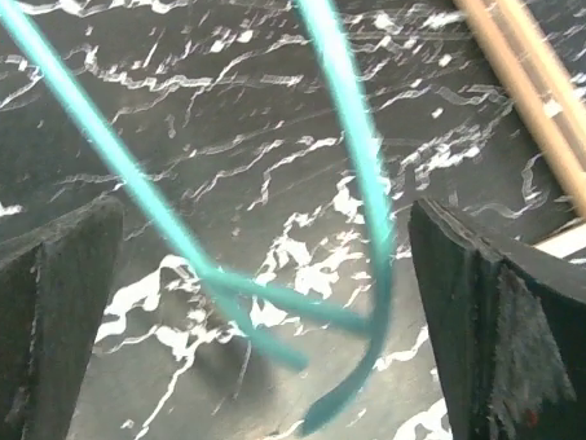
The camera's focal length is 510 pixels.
How far off is the wooden rack at column 585, row 162 from whoever took this picture in centimeters?
34.5 cm.
In this wrist-cam shot, is the wooden rack at column 585, row 162 on the left or the right side of the fingers?
Right.
